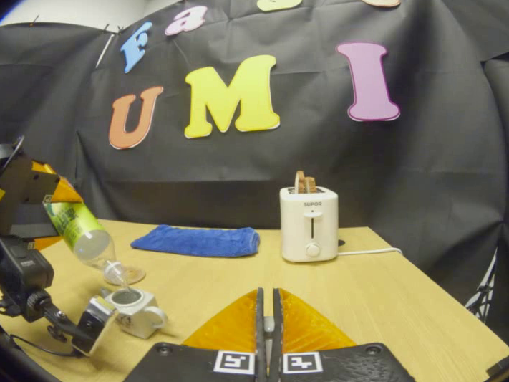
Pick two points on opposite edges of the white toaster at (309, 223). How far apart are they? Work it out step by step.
Real size ≈ 12.2 cm
Opposite edges: (280, 225), (337, 223)
Size in pixels = √((337 − 280)² + (225 − 223)²) = 57 px
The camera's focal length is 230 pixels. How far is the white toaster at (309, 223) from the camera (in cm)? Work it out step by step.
Distance = focal length × real size / size in pixels = 230 × 12.2 / 57 = 49.2 cm
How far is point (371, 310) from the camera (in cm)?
26.2
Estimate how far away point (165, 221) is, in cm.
79.3
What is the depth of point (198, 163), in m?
0.752
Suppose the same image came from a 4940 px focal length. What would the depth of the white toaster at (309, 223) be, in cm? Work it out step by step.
Distance = focal length × real size / size in pixels = 4940 × 12.2 / 57 = 1057.3 cm
